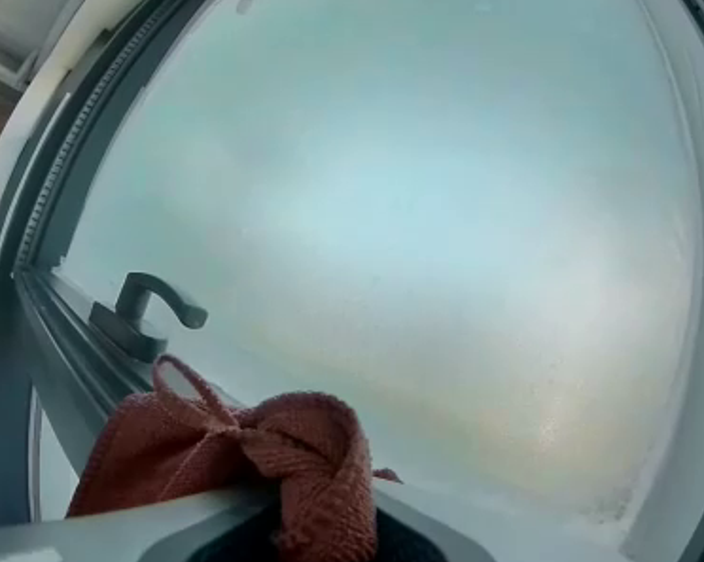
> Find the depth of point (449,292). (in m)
0.153 m
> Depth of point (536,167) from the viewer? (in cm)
15.9 cm
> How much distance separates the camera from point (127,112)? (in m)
0.438 m
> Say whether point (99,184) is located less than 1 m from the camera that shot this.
yes
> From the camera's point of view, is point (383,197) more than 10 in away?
no
